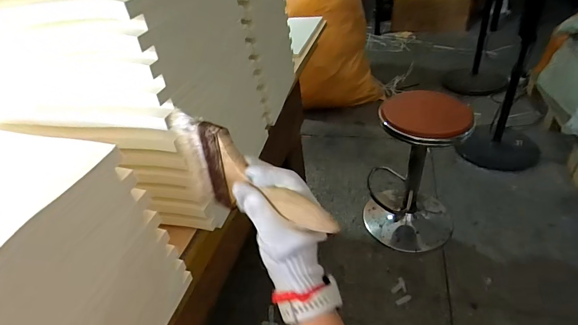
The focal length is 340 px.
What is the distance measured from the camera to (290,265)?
31.8 centimetres

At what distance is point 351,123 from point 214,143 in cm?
181.5

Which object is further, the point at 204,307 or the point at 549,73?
the point at 549,73

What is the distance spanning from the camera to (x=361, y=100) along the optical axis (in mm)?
2149

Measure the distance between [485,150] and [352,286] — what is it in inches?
42.20

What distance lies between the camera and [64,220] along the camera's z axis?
0.280 metres

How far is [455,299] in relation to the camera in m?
1.158

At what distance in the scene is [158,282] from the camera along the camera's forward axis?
1.341ft

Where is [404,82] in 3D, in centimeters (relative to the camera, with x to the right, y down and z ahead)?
(82.1, -57.1, 241.4)

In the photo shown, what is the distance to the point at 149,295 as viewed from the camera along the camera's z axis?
0.395 meters

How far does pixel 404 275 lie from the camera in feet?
4.187

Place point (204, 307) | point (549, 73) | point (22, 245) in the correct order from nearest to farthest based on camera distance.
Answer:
point (22, 245) → point (204, 307) → point (549, 73)

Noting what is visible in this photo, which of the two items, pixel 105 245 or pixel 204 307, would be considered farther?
pixel 204 307

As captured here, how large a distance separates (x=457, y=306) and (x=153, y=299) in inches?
42.94

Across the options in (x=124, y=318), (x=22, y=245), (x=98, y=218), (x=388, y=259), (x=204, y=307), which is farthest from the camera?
(x=388, y=259)

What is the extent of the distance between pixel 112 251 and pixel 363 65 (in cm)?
204.5

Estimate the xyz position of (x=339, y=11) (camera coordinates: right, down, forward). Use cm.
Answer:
(30.1, -89.7, 201.0)

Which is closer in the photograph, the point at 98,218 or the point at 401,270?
the point at 98,218

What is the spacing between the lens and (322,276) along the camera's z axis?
1.129 feet

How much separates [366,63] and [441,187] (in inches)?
39.75

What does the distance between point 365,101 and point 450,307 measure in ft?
4.366

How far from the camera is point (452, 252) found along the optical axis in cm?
133.1

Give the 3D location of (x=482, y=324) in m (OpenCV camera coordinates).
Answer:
(0.640, 0.537, 1.119)
